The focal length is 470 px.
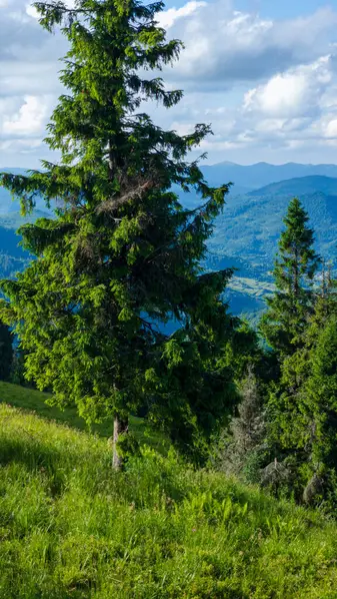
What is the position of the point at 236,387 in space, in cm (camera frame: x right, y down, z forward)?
(152, 198, 1051)

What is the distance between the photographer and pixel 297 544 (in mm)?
6738

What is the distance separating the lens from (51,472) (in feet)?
24.8

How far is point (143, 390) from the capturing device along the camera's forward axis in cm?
914

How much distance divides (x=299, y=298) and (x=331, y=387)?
6595 millimetres

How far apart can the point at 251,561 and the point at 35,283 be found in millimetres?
6826

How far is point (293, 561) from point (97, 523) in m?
2.68

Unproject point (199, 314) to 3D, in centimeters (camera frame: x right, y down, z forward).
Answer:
(68, 34, 1037)

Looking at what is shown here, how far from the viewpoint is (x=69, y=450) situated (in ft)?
29.2

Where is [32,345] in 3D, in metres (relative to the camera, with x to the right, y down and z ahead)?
(-2.89, 0.99, 10.02)

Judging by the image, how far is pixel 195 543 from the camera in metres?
6.24

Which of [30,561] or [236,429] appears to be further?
[236,429]

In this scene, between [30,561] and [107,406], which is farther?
[107,406]

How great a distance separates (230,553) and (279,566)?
65 centimetres

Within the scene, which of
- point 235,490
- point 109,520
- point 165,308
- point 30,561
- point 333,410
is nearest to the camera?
point 30,561

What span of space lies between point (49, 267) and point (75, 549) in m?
6.07

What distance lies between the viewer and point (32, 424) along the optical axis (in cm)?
1315

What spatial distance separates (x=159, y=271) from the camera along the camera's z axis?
32.6 ft

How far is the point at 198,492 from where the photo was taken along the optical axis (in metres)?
7.79

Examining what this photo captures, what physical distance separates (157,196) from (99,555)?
7.10 m

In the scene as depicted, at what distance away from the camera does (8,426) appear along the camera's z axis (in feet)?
36.0

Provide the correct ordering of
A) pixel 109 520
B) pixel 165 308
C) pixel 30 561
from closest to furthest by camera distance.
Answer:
pixel 30 561 < pixel 109 520 < pixel 165 308

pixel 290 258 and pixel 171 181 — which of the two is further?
pixel 290 258
